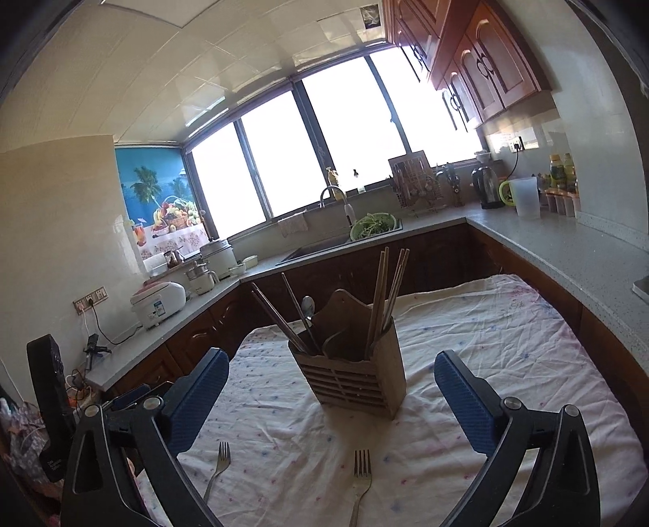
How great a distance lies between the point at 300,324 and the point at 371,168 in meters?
1.553

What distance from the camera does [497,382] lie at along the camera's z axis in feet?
0.944

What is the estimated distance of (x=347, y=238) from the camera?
168.8 cm

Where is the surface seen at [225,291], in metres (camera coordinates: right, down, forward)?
(-0.642, 0.083, 1.442)

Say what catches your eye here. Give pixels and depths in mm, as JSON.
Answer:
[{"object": "spoon", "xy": [308, 307], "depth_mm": 396}]

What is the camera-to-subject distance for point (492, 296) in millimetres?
487

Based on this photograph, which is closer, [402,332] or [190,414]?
[190,414]

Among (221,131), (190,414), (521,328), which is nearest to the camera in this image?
(190,414)

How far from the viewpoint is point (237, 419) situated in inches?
15.97

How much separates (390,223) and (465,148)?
976 mm

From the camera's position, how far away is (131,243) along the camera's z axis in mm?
1345

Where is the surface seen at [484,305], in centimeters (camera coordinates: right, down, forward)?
(34.3, 6.1, 47.8)

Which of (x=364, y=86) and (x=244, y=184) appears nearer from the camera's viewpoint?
(x=364, y=86)

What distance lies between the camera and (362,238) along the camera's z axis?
150.0cm

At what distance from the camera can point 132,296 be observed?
42.32 inches

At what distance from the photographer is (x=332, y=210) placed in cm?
182.4

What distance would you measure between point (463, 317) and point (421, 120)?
5.861 feet

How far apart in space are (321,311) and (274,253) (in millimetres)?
1764
